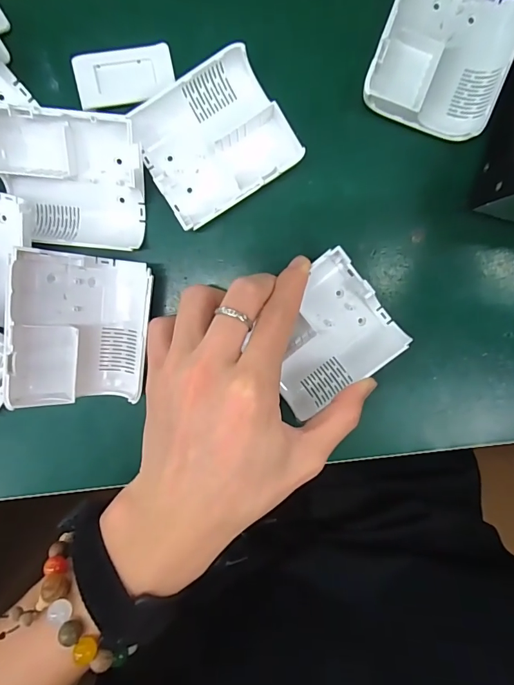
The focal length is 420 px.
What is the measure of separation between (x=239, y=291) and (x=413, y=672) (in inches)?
8.22

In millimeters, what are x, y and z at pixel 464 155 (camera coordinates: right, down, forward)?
(117, -106, 235)

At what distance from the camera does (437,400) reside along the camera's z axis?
0.26m

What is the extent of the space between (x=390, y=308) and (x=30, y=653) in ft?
0.84

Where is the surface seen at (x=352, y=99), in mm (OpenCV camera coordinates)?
(55, -140, 239)

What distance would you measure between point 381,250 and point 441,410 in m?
0.11

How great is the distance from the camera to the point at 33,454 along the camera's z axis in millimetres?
269

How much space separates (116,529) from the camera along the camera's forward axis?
0.652ft

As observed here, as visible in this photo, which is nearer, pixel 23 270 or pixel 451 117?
pixel 23 270

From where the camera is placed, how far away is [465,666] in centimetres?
21.1

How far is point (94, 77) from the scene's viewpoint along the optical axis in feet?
0.77

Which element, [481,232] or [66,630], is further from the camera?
[481,232]

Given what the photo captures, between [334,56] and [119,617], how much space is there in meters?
0.31

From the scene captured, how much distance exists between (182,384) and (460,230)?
0.604 feet

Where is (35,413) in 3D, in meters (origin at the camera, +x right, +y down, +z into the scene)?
(-0.142, 0.046, 0.267)

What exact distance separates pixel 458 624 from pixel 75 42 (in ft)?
1.29

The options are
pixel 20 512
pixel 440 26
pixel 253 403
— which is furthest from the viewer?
pixel 20 512

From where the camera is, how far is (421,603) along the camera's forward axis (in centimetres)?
24.2

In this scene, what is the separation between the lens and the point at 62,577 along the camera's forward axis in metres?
0.20

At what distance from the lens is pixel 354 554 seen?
0.28 m

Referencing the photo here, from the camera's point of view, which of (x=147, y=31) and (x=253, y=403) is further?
(x=147, y=31)

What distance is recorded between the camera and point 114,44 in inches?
9.31

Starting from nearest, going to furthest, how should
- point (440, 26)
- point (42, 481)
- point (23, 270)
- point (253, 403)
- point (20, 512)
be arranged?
point (253, 403) → point (23, 270) → point (440, 26) → point (42, 481) → point (20, 512)
